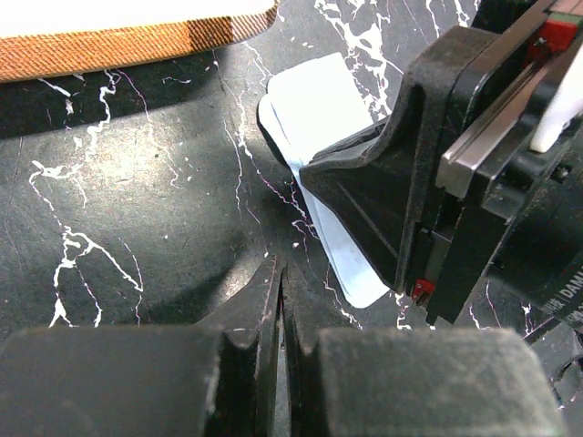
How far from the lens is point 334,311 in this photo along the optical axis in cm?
8.9

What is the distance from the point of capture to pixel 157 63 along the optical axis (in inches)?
6.48

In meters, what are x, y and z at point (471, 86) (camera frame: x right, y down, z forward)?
(0.037, -0.027, 0.071)

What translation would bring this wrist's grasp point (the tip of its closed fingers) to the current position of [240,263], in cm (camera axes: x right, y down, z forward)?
(-2.1, 0.3, 3.3)

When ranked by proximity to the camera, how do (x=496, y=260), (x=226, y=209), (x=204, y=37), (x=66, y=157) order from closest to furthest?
(x=496, y=260) → (x=204, y=37) → (x=66, y=157) → (x=226, y=209)

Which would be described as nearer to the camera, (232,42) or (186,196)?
(232,42)

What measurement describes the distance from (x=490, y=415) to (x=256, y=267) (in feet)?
0.525

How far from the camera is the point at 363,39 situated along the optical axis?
0.216 meters

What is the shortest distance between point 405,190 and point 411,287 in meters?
0.043

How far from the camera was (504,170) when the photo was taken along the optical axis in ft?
0.232

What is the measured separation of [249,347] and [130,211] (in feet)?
0.447

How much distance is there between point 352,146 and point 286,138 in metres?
0.045

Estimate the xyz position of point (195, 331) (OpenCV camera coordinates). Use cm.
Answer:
(-0.8, 1.0, 3.3)

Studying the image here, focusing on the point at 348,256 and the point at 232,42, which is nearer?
the point at 232,42

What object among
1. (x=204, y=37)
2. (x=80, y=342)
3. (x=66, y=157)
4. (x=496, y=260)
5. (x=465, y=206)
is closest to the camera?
(x=80, y=342)

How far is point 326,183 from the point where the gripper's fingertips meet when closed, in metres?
0.044

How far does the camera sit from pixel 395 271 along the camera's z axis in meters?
0.149

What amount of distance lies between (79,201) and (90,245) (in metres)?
0.019

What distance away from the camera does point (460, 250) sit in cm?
9.5

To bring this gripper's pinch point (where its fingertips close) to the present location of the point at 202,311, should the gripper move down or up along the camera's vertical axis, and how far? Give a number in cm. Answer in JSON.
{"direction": "down", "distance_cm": 2.5}

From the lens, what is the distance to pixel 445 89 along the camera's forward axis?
0.074m

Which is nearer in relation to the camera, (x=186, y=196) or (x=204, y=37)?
(x=204, y=37)

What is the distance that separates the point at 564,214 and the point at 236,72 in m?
0.152

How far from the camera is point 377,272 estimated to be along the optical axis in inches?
6.23

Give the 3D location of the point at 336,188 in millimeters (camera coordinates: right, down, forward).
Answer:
(23, -14, 160)

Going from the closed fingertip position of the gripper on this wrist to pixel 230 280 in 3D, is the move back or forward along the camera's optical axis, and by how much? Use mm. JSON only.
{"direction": "forward", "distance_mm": 30}

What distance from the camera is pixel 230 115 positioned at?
180 millimetres
